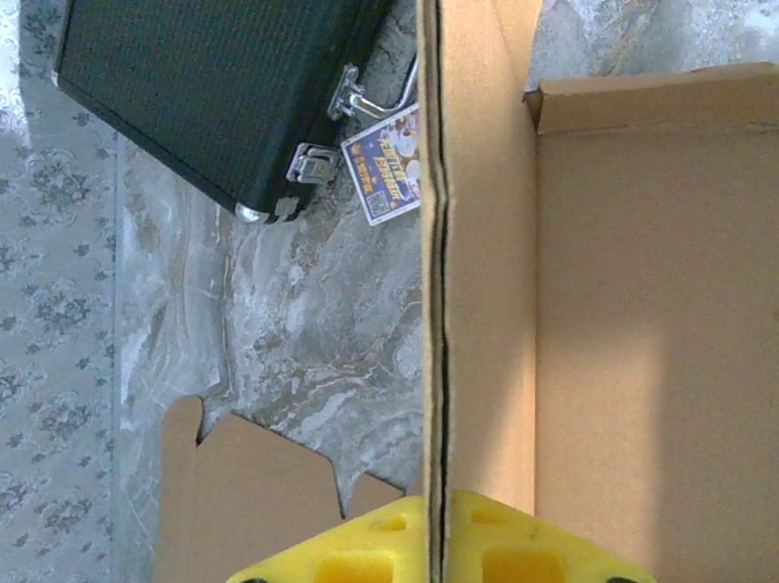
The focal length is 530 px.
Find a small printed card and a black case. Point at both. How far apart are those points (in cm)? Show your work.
Small printed card: at (380, 154), depth: about 34.5 cm
Black case: at (219, 86), depth: about 32.6 cm
Gap across the image: about 10.6 cm
Depth gap = 34.5 - 32.6 = 1.9 cm
Straight-line distance = sqrt(gap across the image^2 + depth gap^2) = sqrt(10.6^2 + 1.9^2) = 10.8 cm
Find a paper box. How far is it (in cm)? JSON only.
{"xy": [643, 238], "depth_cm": 28.4}
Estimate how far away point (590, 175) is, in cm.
28.6
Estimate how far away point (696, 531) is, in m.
0.292
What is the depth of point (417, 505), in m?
0.086
